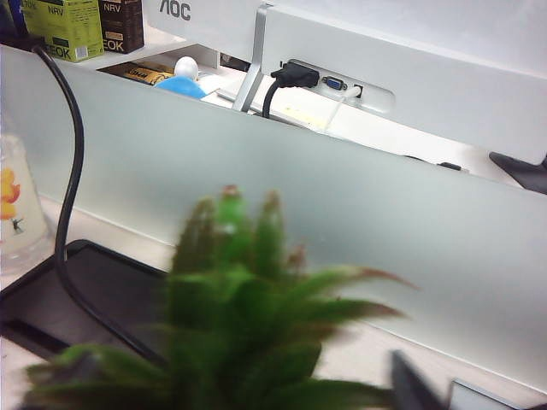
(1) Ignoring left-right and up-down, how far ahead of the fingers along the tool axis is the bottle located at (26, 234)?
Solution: approximately 20.7 cm
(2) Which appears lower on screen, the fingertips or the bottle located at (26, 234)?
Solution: the fingertips
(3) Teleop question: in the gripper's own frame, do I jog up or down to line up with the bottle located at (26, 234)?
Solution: down
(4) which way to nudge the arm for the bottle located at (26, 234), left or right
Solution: left
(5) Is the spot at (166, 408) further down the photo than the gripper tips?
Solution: yes
